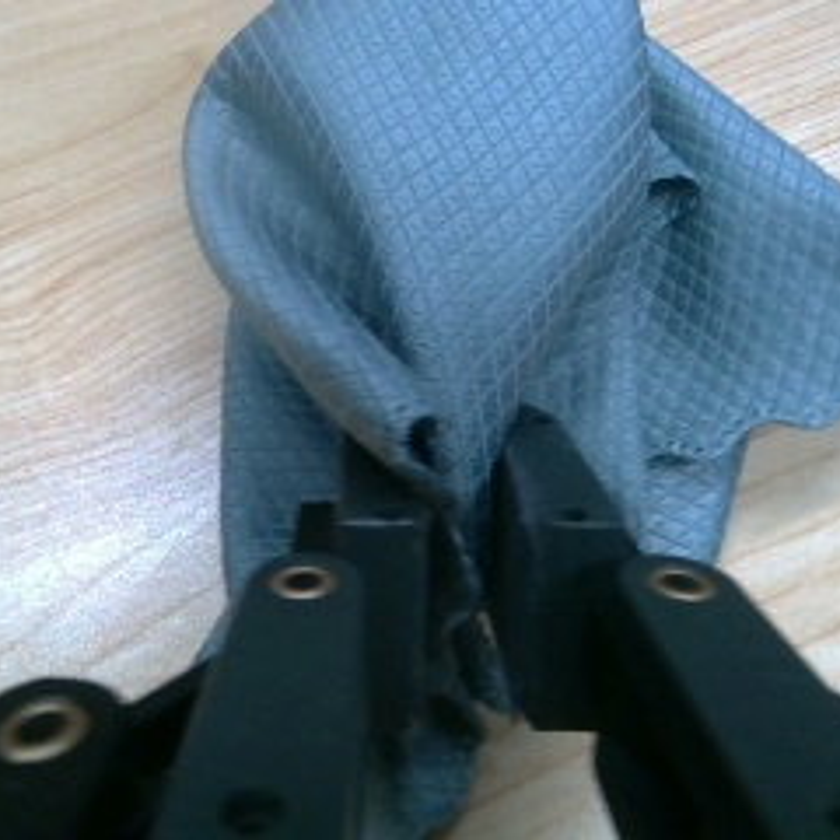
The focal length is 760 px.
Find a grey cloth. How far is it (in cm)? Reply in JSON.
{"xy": [512, 225], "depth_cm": 8.9}
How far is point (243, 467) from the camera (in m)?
0.100
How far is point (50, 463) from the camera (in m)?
0.119
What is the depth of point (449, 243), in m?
0.088
